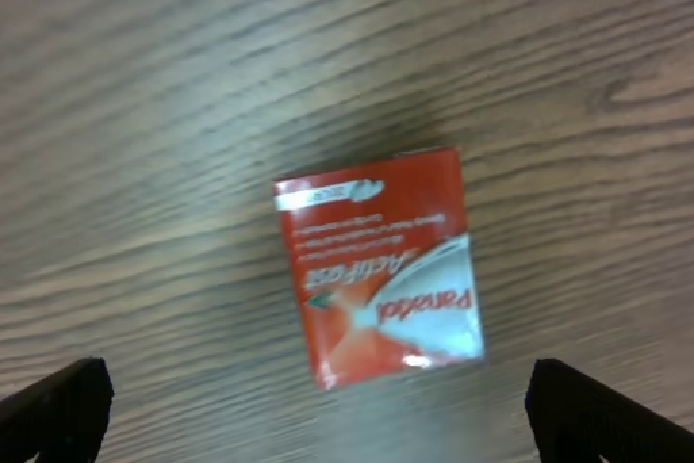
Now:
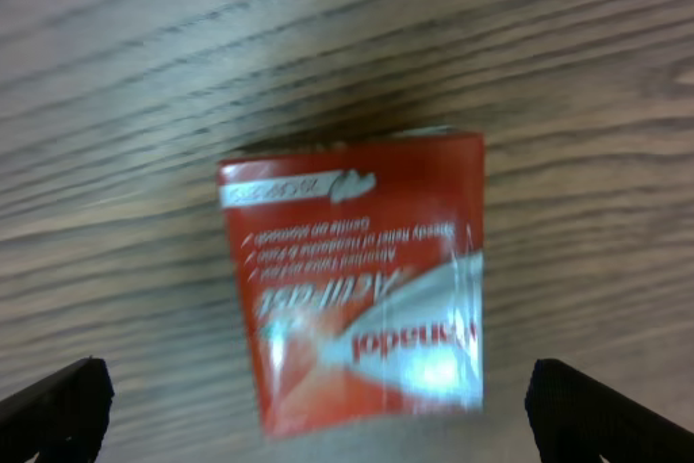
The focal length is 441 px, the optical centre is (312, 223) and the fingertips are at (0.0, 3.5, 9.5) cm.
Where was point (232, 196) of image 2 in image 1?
[283, 203]
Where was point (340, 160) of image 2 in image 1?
[357, 173]
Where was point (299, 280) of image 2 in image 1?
[334, 261]
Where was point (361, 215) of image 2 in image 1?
[375, 211]
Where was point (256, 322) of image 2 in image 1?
[304, 295]
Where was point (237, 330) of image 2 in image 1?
[291, 314]
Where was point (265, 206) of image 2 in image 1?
[307, 208]
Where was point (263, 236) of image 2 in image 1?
[306, 229]
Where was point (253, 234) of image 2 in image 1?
[299, 228]
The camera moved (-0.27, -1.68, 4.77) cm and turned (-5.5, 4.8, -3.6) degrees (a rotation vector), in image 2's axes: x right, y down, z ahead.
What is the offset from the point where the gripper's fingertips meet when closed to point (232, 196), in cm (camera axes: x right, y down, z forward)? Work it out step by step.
Same point in image 1: (283, 203)
Lens distortion: small
With the camera's turn undone = (283, 203) rotated by (5.5, -4.8, 3.6) degrees = (248, 157)
Disparity in y = 157 − 196 = -39 px
Pixels from centre = 157 − 223 = -66 px
Depth = (focal length × move down − pixels from centre × move ahead) ÷ disparity = (441 × (-1.68) − (-66) × 4.77) ÷ (-39) = (-740.88 − (-314.82)) ÷ (-39) = -426.06 ÷ (-39) = 10.9 cm
Right of the camera = (x − centre x) × depth ÷ focal length = (232 − 312) × 10.9 ÷ 441 = -2.0 cm
Down from the camera = (y − centre y) × depth ÷ focal length = (196 − 223) × 10.9 ÷ 441 = -0.7 cm
From the fingertips = (right, down, depth) − fingertips = (-2.0, -0.7, 10.9) − (0.0, 3.5, 9.5) = (-2.0, -4.2, 1.4) cm
Is that point where the fingertips would close? no
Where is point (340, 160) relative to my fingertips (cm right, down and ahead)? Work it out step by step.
Same point in image 1: (357, 173)
Lens distortion: small
With the camera's turn undone = (357, 173) rotated by (5.5, -4.8, 3.6) degrees = (325, 132)
Disparity in y = 132 − 160 = -28 px
Pixels from centre = 132 − 223 = -91 px
Depth = (focal length × move down − pixels from centre × move ahead) ÷ disparity = (441 × (-1.68) − (-91) × 4.77) ÷ (-28) = (-740.88 − (-434.07)) ÷ (-28) = -306.81 ÷ (-28) = 11.0 cm
Right of the camera = (x − centre x) × depth ÷ focal length = (340 − 312) × 11.0 ÷ 441 = 0.7 cm
Down from the camera = (y − centre y) × depth ÷ focal length = (160 − 223) × 11.0 ÷ 441 = -1.6 cm
From the fingertips = (right, down, depth) − fingertips = (0.7, -1.6, 11.0) − (0.0, 3.5, 9.5) = (0.7, -5.1, 1.5) cm
Is that point where the fingertips would close? no
